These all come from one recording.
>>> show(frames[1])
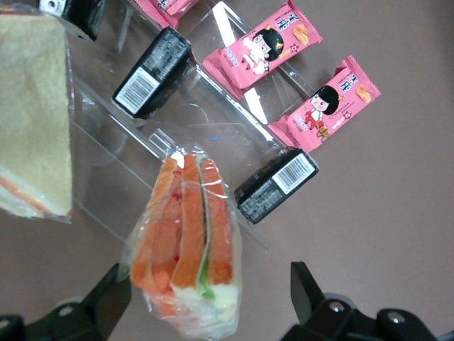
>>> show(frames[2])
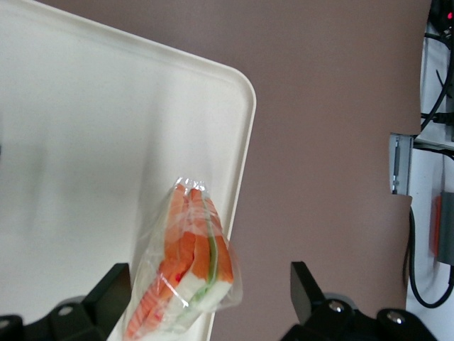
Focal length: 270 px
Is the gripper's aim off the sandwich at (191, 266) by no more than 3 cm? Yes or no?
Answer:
yes
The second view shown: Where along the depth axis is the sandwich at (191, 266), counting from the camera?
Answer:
17.1 cm
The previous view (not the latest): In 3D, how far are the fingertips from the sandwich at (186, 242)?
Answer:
2.9 cm
